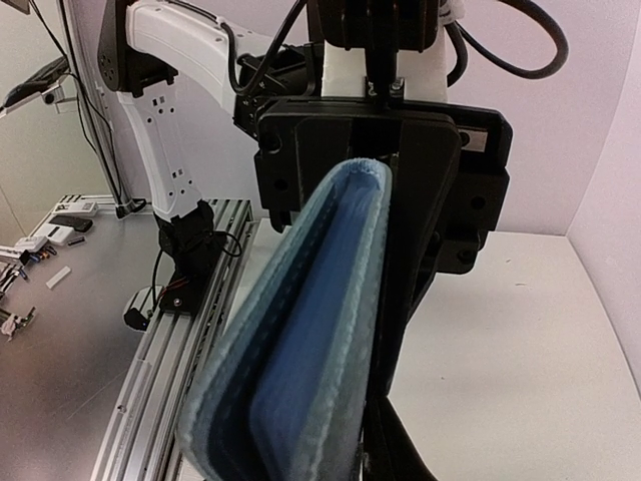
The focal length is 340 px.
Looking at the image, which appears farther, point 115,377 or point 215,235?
point 215,235

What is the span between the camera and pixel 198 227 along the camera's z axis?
19.87 inches

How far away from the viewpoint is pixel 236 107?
0.787 ft

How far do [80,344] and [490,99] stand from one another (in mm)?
826

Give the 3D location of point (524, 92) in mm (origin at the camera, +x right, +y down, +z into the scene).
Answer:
(379, -267, 501)

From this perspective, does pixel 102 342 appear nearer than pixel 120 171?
Yes

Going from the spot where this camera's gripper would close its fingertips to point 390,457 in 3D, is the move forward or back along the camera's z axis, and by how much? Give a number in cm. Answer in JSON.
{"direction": "back", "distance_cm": 3.0}

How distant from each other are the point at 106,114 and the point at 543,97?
862 mm

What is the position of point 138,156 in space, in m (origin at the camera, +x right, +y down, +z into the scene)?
(-0.380, -0.183, 0.669)

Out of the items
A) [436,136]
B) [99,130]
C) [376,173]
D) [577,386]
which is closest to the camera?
[376,173]

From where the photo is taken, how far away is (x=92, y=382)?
42.1 cm

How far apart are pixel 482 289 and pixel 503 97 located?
13.63 inches

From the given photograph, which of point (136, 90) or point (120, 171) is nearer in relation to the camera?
point (136, 90)

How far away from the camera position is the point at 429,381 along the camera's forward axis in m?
0.438

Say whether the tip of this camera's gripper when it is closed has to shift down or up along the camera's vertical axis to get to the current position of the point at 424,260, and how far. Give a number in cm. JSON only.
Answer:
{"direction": "up", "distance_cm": 4.5}

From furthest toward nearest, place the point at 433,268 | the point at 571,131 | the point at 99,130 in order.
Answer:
the point at 99,130 → the point at 571,131 → the point at 433,268

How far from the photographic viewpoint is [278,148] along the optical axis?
126mm

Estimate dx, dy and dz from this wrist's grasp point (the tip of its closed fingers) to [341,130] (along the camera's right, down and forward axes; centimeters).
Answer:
(0.9, -8.6, 1.0)

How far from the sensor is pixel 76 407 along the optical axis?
0.388 meters

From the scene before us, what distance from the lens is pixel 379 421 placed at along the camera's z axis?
0.248ft

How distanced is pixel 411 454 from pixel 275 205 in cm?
11.4

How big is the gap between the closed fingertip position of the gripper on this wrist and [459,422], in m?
0.398

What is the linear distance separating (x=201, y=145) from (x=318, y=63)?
52.5 cm

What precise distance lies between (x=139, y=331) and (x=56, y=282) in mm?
266

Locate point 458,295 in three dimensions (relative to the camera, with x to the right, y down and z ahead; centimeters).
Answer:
(24.8, 9.3, 55.2)

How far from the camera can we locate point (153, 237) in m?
0.674

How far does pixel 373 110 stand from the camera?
11.3 centimetres
